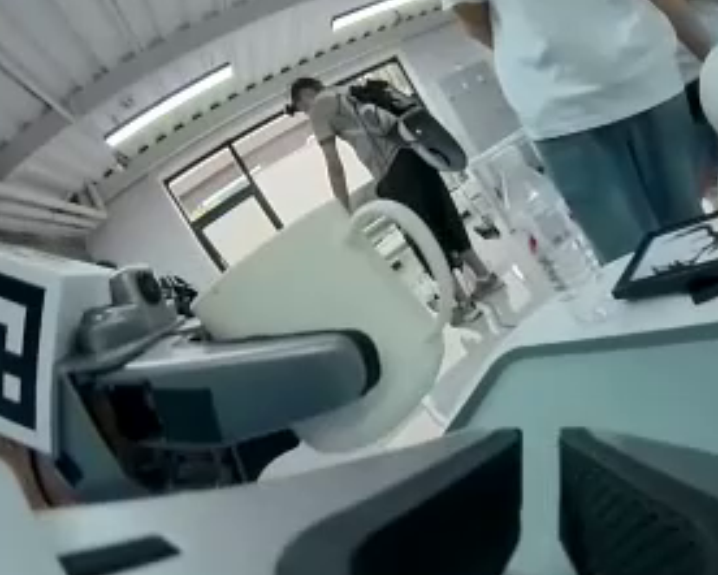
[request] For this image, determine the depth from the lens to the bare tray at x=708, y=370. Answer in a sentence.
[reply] The depth at the bare tray at x=708, y=370 is 0.225 m.
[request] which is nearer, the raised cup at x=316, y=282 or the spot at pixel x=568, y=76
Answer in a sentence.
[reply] Of the raised cup at x=316, y=282 and the spot at pixel x=568, y=76, the camera is closer to the raised cup at x=316, y=282.
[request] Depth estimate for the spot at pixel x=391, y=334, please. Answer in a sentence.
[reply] The estimated depth of the spot at pixel x=391, y=334 from the camera is 0.154 m.
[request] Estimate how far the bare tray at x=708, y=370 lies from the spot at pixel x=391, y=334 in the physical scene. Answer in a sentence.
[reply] Between the spot at pixel x=391, y=334 and the bare tray at x=708, y=370, the distance is 0.268 m.
